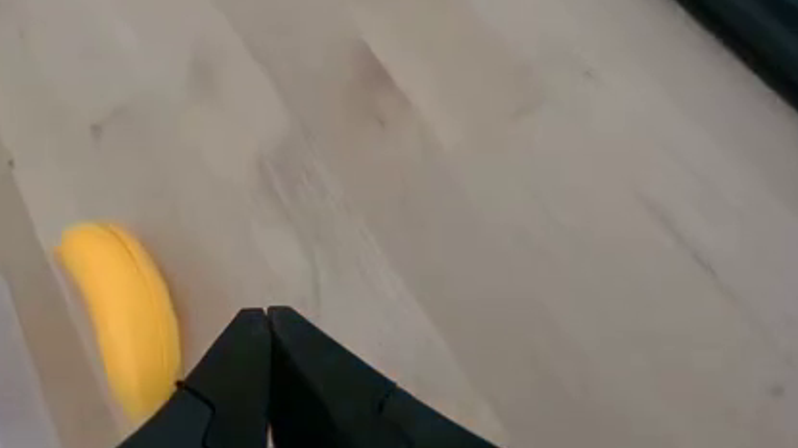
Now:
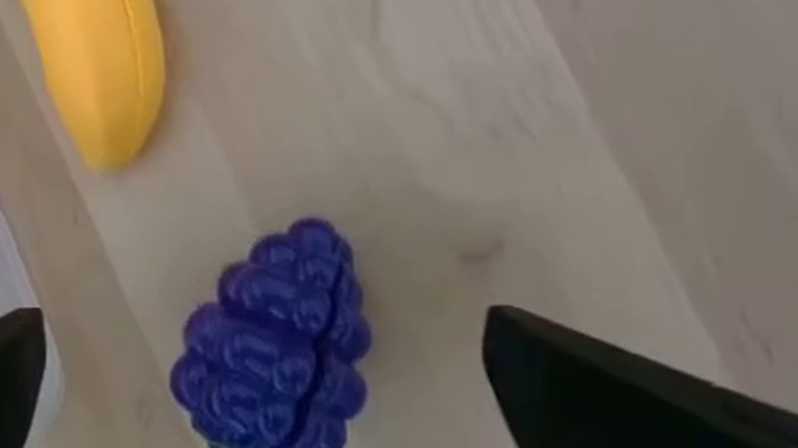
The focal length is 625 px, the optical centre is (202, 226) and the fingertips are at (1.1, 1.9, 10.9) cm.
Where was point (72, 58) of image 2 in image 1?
[120, 344]
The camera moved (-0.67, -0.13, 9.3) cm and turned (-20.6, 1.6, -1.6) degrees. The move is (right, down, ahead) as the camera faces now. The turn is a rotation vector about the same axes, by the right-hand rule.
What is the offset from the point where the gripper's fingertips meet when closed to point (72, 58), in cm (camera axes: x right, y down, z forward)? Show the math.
In image 1: (120, 344)
Lens distortion: small
With the camera's turn undone = (120, 344) rotated by (20.6, -1.6, 1.6) degrees = (102, 114)
Shift in y = 114 − 58 = 56 px
Pixels from centre = 114 − 226 = -112 px
Depth = (focal length × move down − pixels from centre × move ahead) / shift = (625 × (-0.13) − (-112) × 9.3) / 56 = (-81.25 − (-1041.6)) / 56 = 960.35 / 56 = 17.1 cm
Right of the camera = (x − centre x) × depth / focal length = (72 − 202) × 17.1 / 625 = -3.6 cm
Down from the camera = (y − centre y) × depth / focal length = (58 − 226) × 17.1 / 625 = -4.6 cm
From the fingertips = (right, down, depth) − fingertips = (-3.6, -4.6, 17.1) − (1.1, 1.9, 10.9) = (-4.7, -6.5, 6.2) cm
Between the fingers? no
